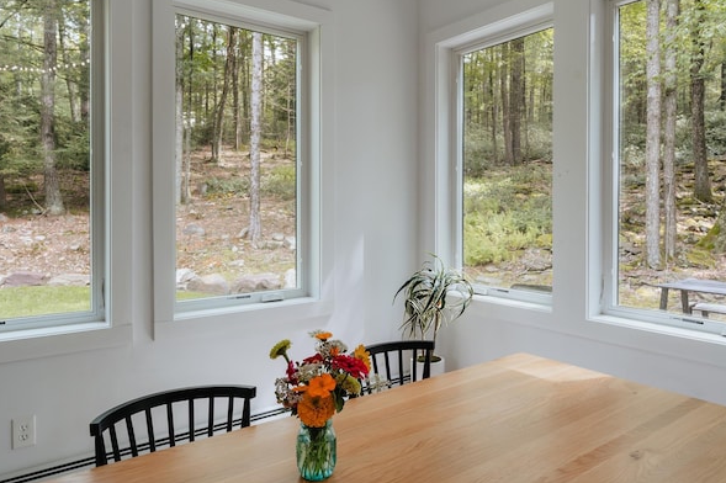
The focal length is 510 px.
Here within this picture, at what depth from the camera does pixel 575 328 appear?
8.30ft

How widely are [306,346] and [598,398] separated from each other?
1672 mm

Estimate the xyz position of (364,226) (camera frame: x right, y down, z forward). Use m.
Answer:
(0.01, -0.10, 3.16)

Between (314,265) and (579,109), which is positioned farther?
(314,265)

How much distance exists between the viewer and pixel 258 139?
285 centimetres

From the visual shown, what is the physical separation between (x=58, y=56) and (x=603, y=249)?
106 inches

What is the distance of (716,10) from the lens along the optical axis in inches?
84.7

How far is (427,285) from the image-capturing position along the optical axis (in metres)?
3.27

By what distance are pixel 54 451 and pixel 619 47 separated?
3.16 m

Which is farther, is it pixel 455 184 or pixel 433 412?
pixel 455 184

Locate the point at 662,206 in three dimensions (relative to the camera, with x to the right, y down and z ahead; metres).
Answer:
(1.39, -0.16, 2.36)

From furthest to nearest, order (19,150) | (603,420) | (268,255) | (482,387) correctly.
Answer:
1. (268,255)
2. (19,150)
3. (482,387)
4. (603,420)

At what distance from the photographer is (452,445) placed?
1309 millimetres

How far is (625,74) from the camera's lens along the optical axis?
2.45 metres

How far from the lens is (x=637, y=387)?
173 cm

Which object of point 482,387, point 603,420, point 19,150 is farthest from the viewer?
point 19,150

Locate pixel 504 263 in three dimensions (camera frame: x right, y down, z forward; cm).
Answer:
(84, 13, 303)

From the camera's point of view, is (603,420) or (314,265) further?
(314,265)

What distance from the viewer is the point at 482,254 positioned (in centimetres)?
317

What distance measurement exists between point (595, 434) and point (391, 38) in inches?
104

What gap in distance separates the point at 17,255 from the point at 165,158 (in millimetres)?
749

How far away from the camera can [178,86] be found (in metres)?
2.57

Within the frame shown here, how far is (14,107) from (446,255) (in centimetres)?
245
